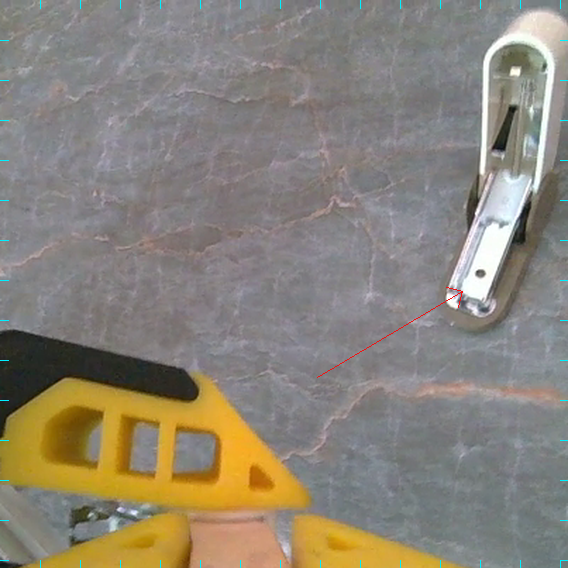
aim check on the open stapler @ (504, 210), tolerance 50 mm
nope
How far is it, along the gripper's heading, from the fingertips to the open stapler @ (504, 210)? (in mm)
141
